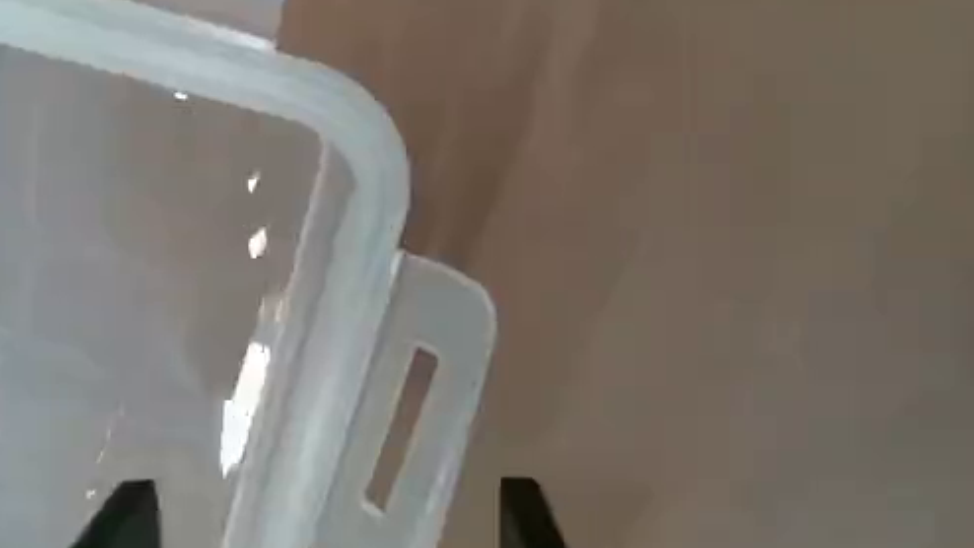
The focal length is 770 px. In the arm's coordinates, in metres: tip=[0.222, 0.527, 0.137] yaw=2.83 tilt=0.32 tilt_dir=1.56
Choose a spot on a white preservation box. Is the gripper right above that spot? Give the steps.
White preservation box: at (69, 235)
Going straight down, the gripper lands at: (331, 441)
Offset right in the image ≈ -0.087 m
Offset up in the image ≈ 0.005 m
Image right, in the arm's axes = (cos(yaw), sin(yaw)) = (cos(2.83), sin(2.83)) = (-0.952, 0.307)
Image up, in the arm's axes = (-sin(yaw), cos(yaw)) = (-0.307, -0.952)
Move = offset right × image right + offset up × image up = -0.087 × (-0.952, 0.307) + 0.005 × (-0.307, -0.952) = (0.081, -0.031) m
Target = tip + move = (0.222, 0.527) + (0.081, -0.031) = (0.303, 0.496) m
Distance to move = √(0.081² + (-0.031)²) = 0.087 m
Lined up (within 0.02 m)? 0.087 ≥ 0.02, so no
